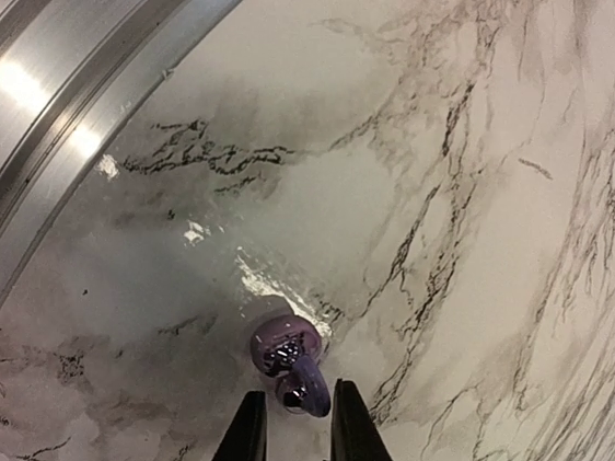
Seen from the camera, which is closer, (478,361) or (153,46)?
(153,46)

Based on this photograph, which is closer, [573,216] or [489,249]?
[489,249]

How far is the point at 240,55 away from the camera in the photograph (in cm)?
8.7

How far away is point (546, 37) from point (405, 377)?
159 mm

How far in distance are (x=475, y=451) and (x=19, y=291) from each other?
0.200 m

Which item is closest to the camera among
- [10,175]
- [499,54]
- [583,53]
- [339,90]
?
[10,175]

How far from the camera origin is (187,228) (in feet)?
0.290

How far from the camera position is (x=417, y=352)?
12.4cm

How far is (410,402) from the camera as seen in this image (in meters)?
0.127

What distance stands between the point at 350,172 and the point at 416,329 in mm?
58

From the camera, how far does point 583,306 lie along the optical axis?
0.578ft

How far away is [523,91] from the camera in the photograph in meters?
0.130

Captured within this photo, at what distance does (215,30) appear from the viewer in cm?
8.3

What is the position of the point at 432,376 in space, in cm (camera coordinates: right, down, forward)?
(4.7, 5.5, 13.0)

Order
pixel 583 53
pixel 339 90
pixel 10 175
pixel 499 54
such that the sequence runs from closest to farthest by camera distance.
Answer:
pixel 10 175 → pixel 339 90 → pixel 499 54 → pixel 583 53

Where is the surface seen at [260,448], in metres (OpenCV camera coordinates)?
(-0.011, 0.054, 0.082)

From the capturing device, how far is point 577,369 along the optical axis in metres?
0.189

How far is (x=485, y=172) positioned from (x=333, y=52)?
0.070 meters

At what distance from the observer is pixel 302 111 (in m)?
0.095

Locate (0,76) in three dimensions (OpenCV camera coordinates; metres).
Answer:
(-0.075, -0.037, 0.065)

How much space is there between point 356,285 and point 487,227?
5.8 centimetres

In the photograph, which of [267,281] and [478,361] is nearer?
[267,281]

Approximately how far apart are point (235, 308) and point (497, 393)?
5.26 inches
